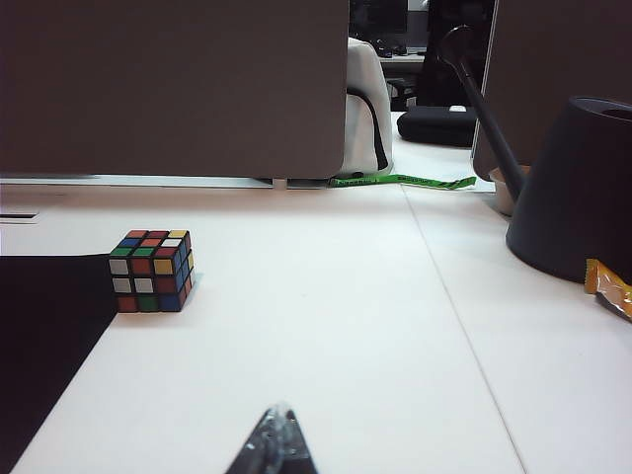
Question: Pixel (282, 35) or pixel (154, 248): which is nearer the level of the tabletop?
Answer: Of pixel (282, 35) and pixel (154, 248), pixel (154, 248) is lower.

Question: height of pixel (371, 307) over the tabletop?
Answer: Measured up from the tabletop, pixel (371, 307) is at 0.0 centimeters.

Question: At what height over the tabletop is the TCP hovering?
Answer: The tool tip's height over the tabletop is 17.0 centimeters.

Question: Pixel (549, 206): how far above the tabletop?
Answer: Pixel (549, 206) is 6.8 centimeters above the tabletop.

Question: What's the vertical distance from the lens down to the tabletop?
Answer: The camera is 24.5 centimeters above the tabletop.

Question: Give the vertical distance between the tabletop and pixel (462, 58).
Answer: Relative to the tabletop, the height of pixel (462, 58) is 20.0 centimeters.

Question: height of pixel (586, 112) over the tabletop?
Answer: Relative to the tabletop, the height of pixel (586, 112) is 16.7 centimeters.

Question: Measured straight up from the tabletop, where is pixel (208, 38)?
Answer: Relative to the tabletop, the height of pixel (208, 38) is 21.9 centimeters.

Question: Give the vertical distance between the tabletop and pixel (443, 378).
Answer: Relative to the tabletop, the height of pixel (443, 378) is 0.0 centimeters.

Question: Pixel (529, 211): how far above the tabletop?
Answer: Relative to the tabletop, the height of pixel (529, 211) is 5.3 centimeters.

